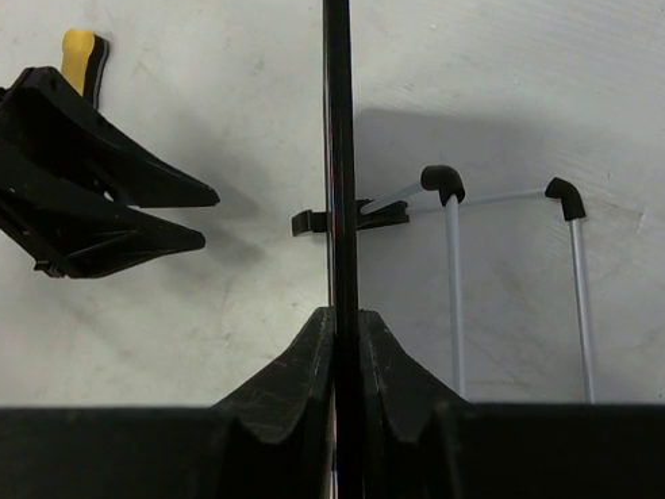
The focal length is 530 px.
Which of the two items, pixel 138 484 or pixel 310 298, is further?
pixel 310 298

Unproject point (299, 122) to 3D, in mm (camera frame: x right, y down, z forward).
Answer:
(-23, -88, 369)

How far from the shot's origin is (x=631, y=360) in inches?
10.62

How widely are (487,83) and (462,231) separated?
89 mm

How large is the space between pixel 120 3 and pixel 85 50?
52mm

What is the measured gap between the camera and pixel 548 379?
0.288m

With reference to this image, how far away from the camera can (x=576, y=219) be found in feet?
0.933

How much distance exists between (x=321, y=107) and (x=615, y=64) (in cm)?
18.0

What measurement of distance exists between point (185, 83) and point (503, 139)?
0.832 ft

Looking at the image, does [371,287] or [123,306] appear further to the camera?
[123,306]

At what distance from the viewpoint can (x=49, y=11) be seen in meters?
0.507

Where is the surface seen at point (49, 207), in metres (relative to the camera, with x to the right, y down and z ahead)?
(-0.150, -0.022, 0.285)

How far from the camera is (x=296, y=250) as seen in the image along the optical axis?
1.195ft

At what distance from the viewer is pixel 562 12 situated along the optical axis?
292mm

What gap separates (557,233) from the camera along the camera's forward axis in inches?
11.38

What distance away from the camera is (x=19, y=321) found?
0.508 meters

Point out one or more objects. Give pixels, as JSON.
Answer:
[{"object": "white wire stand", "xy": [583, 291]}]
